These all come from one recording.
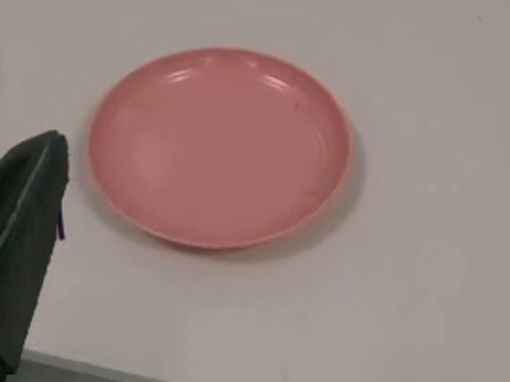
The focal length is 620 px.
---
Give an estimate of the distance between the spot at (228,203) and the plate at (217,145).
~5.3 centimetres
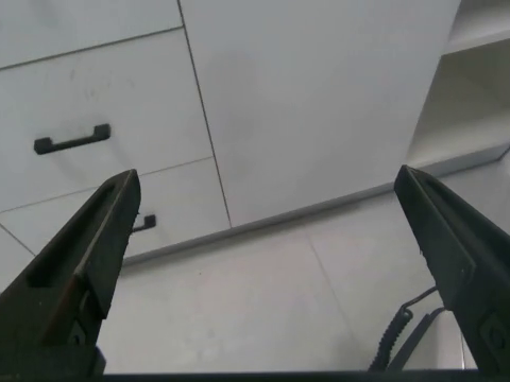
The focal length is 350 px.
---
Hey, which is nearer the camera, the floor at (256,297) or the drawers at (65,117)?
the drawers
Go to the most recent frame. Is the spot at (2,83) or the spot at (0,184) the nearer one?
the spot at (2,83)
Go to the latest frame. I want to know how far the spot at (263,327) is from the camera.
~73.4 centimetres
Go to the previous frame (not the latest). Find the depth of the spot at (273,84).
~47.4 centimetres
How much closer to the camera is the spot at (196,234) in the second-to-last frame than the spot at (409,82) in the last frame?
19.9 centimetres
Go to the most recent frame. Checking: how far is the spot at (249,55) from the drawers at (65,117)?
~26.6 centimetres
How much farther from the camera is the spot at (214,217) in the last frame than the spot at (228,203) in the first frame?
29.8 centimetres
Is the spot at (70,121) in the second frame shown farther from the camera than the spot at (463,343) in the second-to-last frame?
yes
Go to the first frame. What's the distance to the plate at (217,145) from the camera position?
~45.4 centimetres
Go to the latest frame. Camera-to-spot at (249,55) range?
~48.0 centimetres
